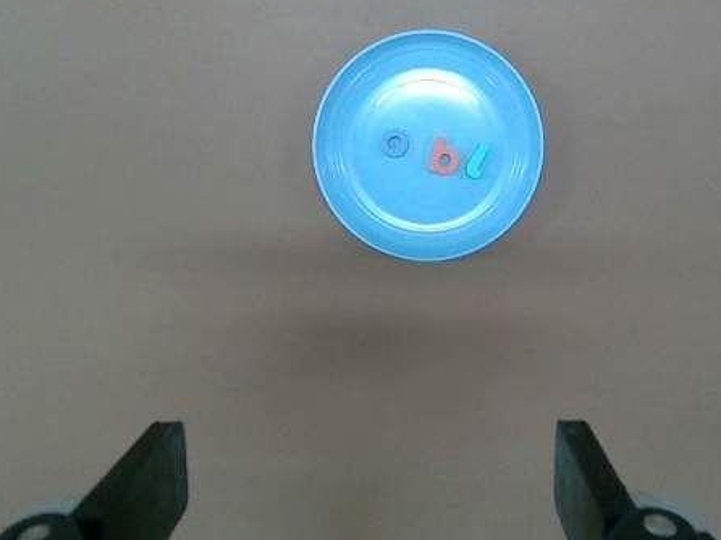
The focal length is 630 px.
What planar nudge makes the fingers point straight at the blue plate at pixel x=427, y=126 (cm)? right: 2.3 and up: 9.0
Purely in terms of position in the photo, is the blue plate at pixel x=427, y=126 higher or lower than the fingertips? higher
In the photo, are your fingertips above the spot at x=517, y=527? yes
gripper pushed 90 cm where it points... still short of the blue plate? no
